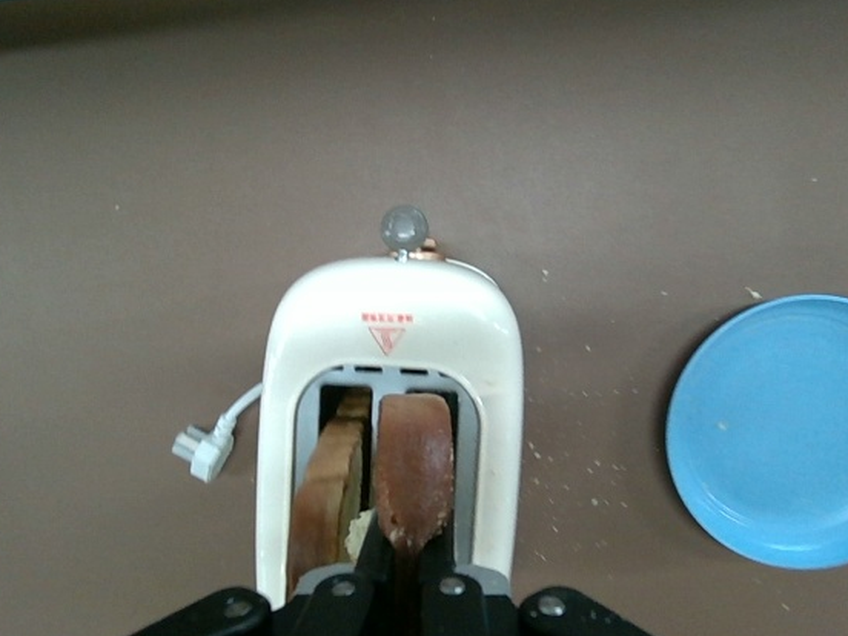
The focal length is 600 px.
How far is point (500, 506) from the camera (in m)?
0.29
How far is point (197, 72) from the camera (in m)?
0.43
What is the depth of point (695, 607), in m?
0.45
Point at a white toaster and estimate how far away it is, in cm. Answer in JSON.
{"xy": [390, 343], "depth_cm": 28.0}
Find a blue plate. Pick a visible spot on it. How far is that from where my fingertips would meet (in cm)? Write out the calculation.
Where the fingertips would meet: pixel (411, 540), depth ≈ 16.4 cm
Blue plate: pixel (805, 432), depth ≈ 43.5 cm
Forward = object depth - fingertip depth = 43.5 - 16.4 = 27.1 cm
Right of the fingertips ≈ 27.3 cm
Down from the fingertips ≈ 2.4 cm
Total distance = √(forward² + right² + down²) = √(27.1² + 27.3² + 2.4²) = 38.5 cm
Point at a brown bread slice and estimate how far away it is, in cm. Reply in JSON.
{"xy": [415, 463], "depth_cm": 14.6}
